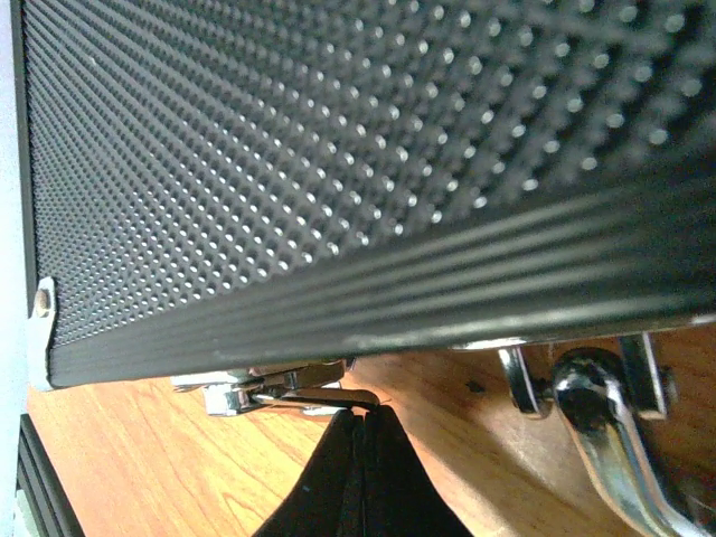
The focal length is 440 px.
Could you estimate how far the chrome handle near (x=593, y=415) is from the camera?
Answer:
61 millimeters
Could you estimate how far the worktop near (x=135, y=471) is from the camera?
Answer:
212 millimeters
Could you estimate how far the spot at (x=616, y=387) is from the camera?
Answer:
59 millimeters
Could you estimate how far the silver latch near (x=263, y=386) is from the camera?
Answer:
88 millimeters
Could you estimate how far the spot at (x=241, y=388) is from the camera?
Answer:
85 millimeters
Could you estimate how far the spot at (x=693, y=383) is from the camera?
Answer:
66 millimeters
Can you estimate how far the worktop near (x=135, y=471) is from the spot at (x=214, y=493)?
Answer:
75 millimeters
